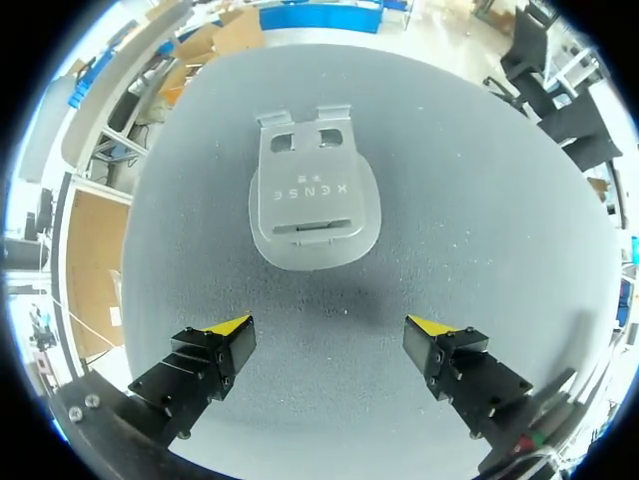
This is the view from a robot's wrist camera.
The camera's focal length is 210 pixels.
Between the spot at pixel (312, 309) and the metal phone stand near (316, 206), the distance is 6.3 cm.
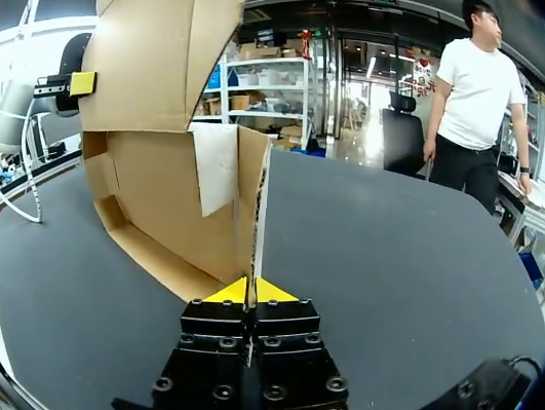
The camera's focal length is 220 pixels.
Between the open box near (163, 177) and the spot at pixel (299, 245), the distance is 15.6 cm.
